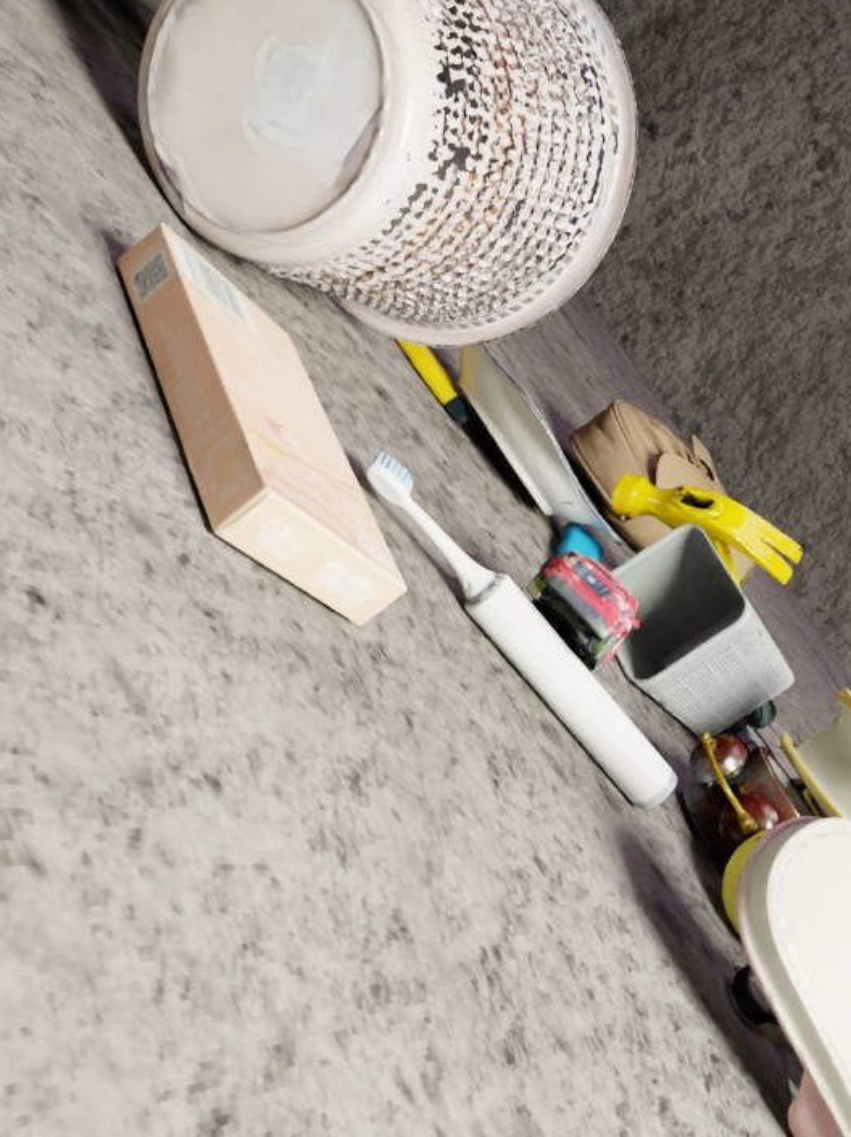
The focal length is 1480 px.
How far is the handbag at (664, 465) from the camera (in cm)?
133.8
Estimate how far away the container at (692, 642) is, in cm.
98.4
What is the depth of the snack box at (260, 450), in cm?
55.8
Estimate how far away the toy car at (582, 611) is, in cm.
74.1
